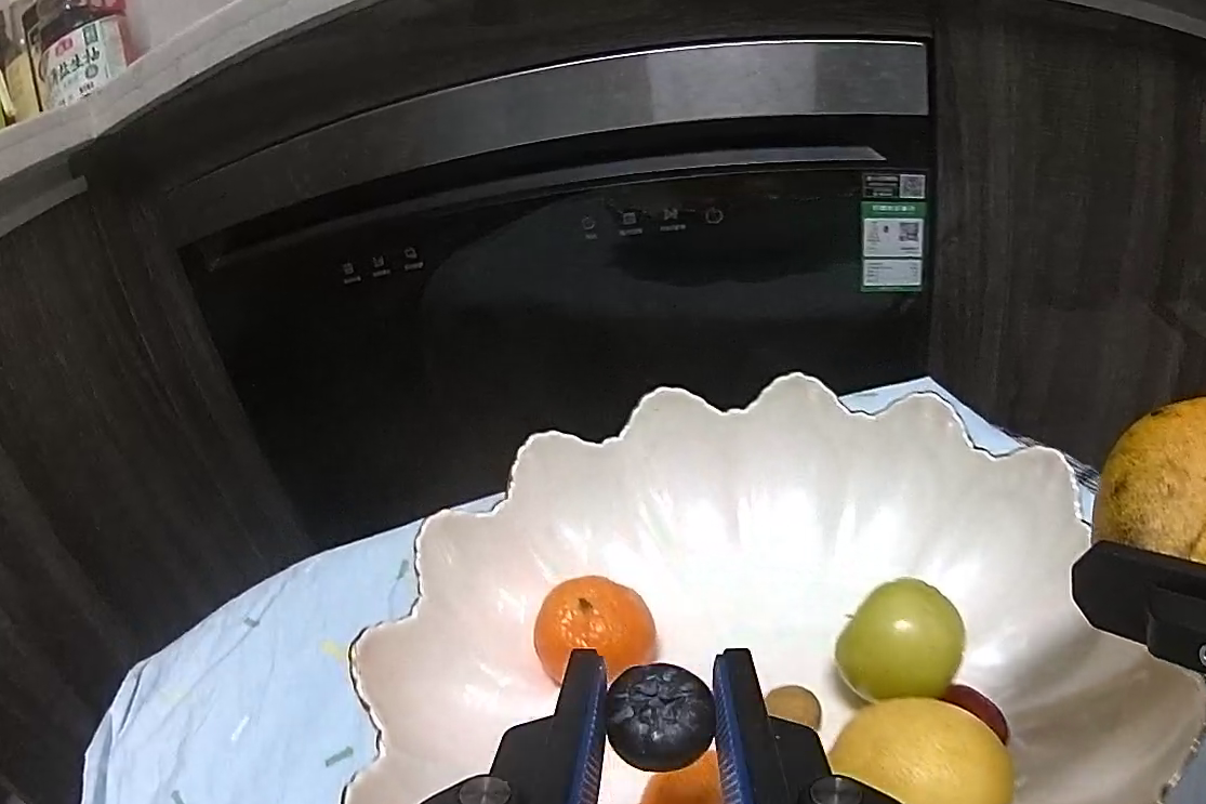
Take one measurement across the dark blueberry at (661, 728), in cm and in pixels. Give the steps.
Real span ≈ 2.0 cm
Edges: (661, 663), (661, 773)
Apparent span = 773 − 663 = 110 px
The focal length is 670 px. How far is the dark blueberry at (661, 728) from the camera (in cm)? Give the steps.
Depth = focal length × real span ÷ apparent span = 670 × 2.0 ÷ 110 = 12.2 cm
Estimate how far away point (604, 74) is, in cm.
34.8
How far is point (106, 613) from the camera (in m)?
0.398
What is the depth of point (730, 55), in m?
0.334
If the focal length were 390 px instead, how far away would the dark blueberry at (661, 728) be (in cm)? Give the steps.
Depth = focal length × real span ÷ apparent span = 390 × 2.0 ÷ 110 = 7.1 cm
